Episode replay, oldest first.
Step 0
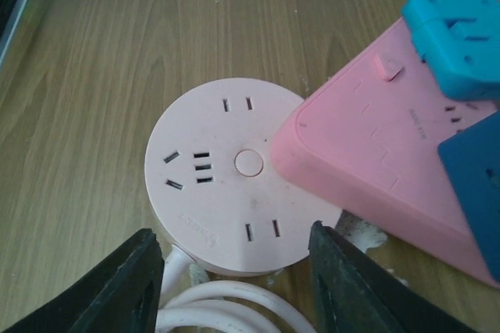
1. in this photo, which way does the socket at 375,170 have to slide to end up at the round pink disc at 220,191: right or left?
left
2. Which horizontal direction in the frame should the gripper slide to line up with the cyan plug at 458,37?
right
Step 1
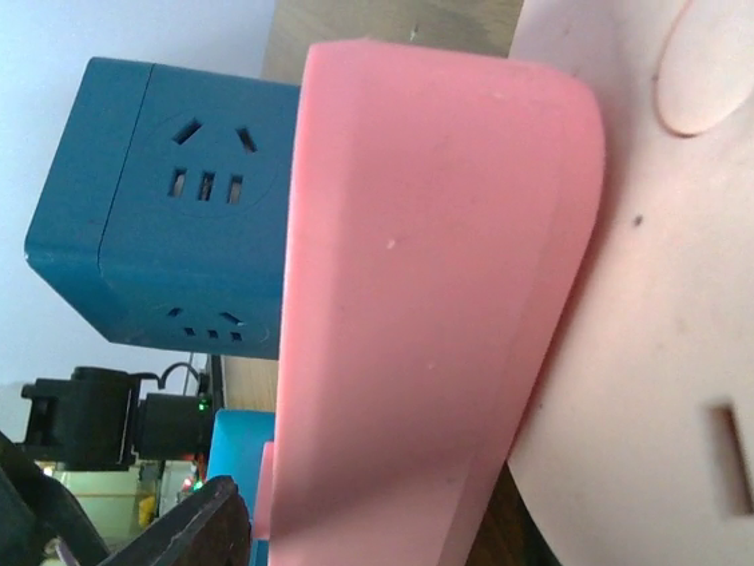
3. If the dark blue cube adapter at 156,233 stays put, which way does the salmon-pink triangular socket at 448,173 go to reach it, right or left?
left
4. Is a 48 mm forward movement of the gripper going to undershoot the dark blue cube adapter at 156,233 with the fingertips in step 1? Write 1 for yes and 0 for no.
0
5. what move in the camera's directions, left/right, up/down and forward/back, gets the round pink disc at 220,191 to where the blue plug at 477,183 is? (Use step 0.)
right by 100 mm, up by 8 mm, back by 27 mm
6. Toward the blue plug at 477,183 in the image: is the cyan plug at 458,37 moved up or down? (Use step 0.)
down
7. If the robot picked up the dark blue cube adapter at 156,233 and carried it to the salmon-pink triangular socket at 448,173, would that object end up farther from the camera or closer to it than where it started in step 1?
closer
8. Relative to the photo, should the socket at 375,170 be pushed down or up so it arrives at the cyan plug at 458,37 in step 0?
up
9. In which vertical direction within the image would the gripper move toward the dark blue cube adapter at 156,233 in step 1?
up
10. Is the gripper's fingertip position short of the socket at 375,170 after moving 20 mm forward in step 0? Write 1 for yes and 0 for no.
1
